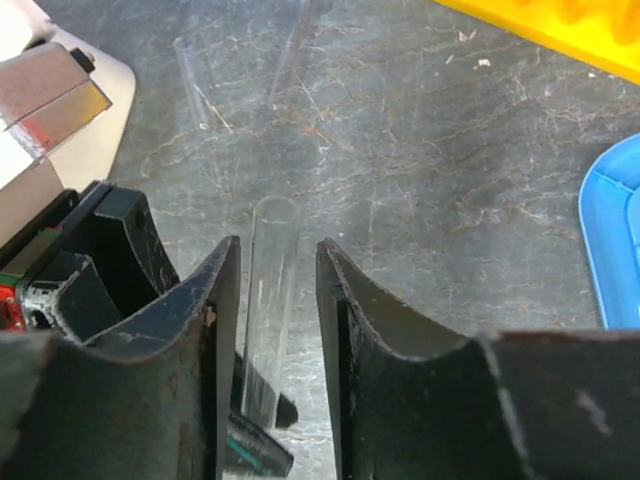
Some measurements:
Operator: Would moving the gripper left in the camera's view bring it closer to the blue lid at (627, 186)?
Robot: no
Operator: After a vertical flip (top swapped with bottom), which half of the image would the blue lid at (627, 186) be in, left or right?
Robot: right
